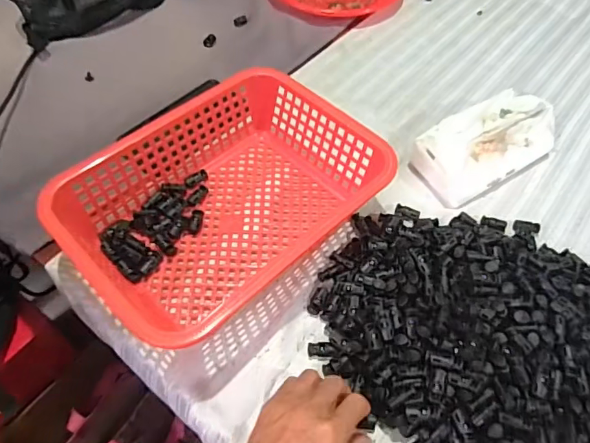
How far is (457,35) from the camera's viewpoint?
2.432 feet

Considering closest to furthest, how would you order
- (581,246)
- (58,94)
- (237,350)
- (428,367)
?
(428,367)
(237,350)
(581,246)
(58,94)

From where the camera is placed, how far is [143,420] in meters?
0.746

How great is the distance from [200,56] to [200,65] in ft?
0.064

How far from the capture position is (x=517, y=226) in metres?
0.534

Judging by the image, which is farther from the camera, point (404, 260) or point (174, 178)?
point (174, 178)

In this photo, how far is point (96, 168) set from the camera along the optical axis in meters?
0.472

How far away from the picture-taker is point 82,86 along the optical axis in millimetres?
645

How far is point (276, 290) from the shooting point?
48.8cm

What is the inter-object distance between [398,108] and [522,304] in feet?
1.038

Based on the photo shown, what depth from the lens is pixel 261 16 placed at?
2.438 ft

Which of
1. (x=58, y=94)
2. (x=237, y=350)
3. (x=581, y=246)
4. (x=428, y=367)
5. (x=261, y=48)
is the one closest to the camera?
(x=428, y=367)

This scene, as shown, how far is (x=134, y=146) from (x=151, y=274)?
0.130 meters

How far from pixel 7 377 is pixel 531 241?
0.693 meters

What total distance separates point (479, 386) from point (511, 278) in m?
0.117

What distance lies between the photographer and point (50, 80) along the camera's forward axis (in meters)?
0.637

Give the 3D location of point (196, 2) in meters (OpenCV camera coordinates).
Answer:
(-0.152, -0.340, 0.760)

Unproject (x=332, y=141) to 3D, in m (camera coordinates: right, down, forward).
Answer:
(0.041, -0.088, 0.540)

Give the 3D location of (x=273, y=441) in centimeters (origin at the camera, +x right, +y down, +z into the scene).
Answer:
(-1.5, 15.3, 34.2)

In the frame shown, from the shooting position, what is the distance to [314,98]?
0.535m

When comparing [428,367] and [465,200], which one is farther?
[465,200]

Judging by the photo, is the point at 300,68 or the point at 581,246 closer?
the point at 581,246

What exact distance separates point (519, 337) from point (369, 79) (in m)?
0.405
